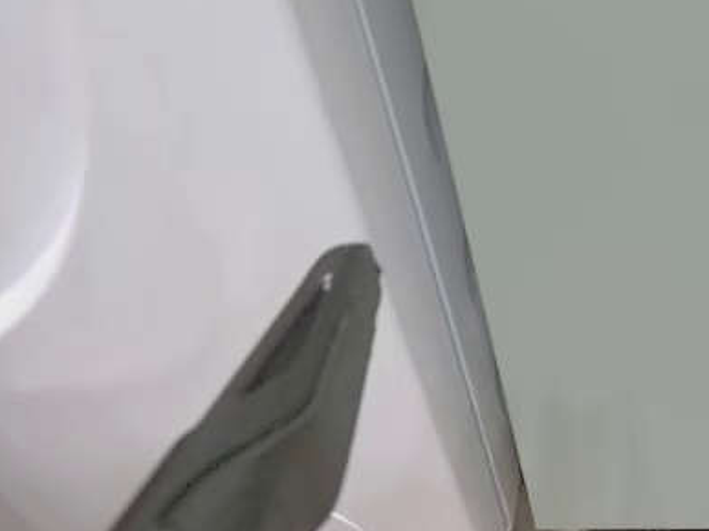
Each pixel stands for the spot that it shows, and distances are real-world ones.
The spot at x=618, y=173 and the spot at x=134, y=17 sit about 18 centimeters from each other.
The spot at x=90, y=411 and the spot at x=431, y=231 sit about 21 centimeters from each other.
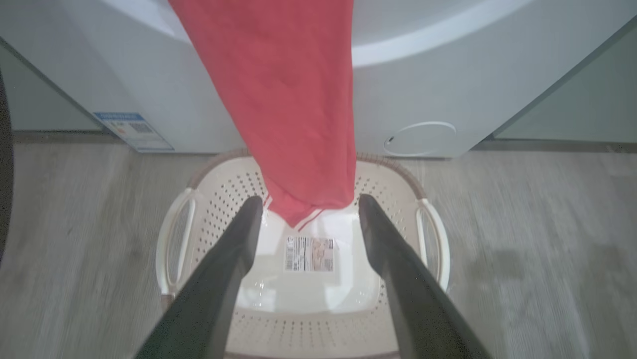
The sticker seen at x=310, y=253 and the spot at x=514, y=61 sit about 39 centimeters from each other.
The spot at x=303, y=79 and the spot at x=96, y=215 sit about 48 centimeters from each other.
